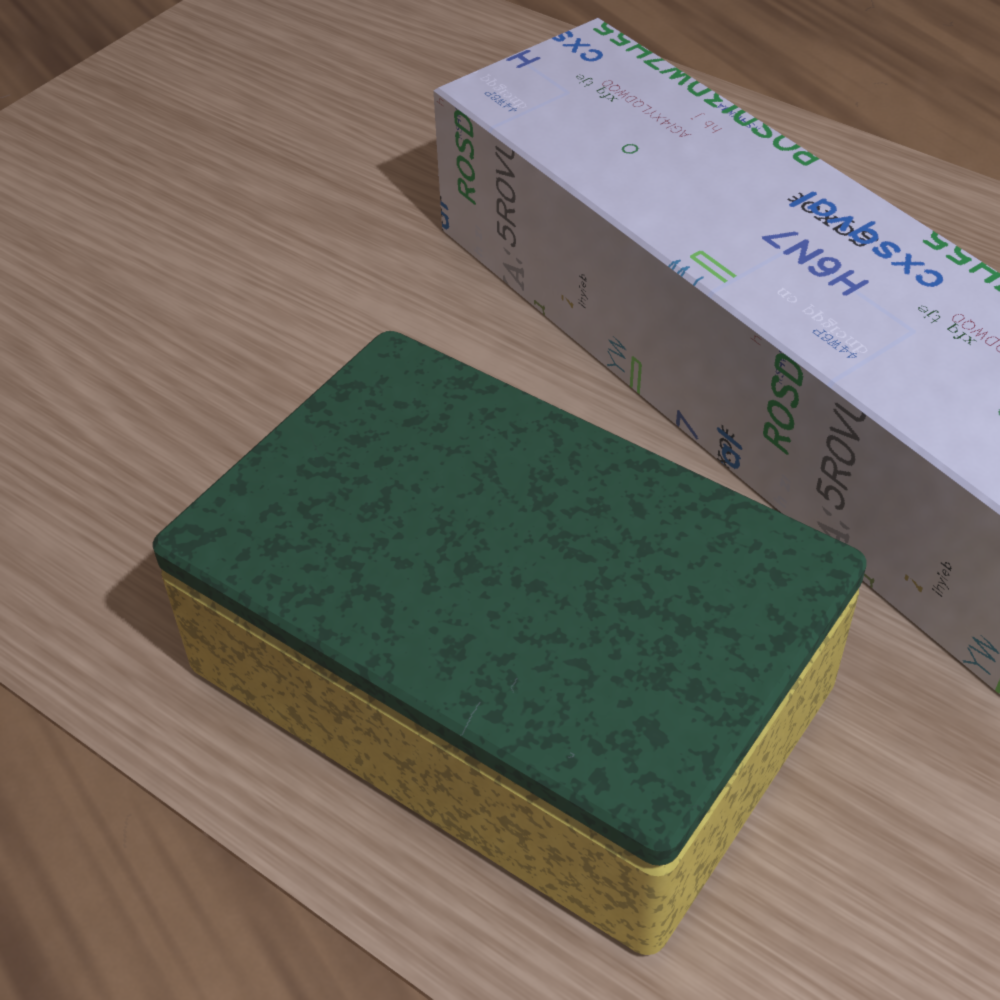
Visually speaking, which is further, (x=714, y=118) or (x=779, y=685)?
(x=714, y=118)

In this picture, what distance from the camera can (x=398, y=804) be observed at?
23.3cm

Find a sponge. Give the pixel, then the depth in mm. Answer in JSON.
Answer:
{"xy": [515, 626], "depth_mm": 212}

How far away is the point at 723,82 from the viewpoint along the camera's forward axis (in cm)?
36.8

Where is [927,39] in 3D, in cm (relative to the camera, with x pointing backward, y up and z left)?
(-38.3, 12.2, -11.3)

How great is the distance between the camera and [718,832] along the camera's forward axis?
0.211 m

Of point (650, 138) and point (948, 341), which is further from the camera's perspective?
point (650, 138)

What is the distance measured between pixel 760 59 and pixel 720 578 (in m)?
0.208

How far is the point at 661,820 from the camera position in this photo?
0.626 ft

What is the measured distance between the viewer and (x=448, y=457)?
0.772 ft

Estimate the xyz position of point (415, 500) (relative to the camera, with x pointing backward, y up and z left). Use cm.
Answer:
(-22.9, 0.0, 1.3)

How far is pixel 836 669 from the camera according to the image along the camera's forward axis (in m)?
0.238

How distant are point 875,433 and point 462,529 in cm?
7.0

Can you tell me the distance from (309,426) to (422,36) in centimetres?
18.4

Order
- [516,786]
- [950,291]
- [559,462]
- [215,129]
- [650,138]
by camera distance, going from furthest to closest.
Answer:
[215,129]
[650,138]
[950,291]
[559,462]
[516,786]

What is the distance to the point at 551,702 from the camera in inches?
8.01

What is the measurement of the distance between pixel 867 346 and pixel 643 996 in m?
0.113

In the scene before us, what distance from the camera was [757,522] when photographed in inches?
8.85
